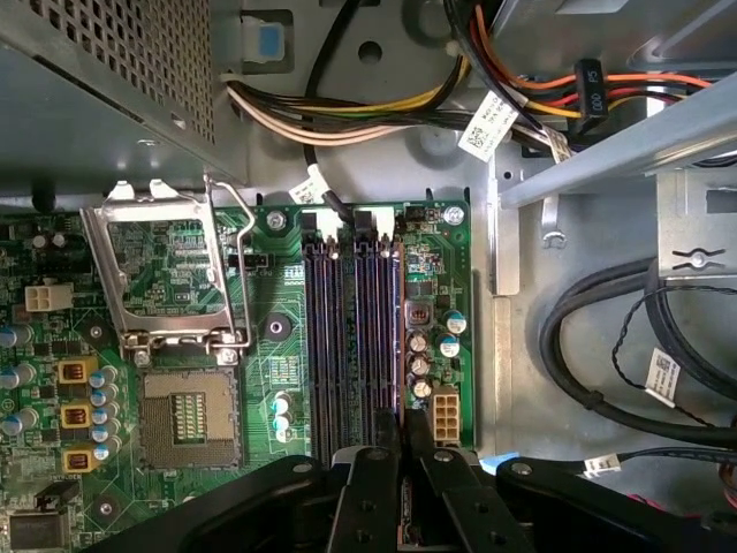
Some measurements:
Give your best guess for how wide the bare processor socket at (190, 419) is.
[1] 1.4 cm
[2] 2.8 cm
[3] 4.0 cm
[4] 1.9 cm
3
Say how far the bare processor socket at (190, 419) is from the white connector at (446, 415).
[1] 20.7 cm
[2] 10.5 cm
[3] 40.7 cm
2
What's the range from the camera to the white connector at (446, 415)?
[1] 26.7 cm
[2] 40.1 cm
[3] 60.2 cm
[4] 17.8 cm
4
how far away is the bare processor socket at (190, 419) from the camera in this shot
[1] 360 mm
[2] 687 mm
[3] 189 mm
3
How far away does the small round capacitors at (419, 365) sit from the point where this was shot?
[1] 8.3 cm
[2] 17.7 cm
2
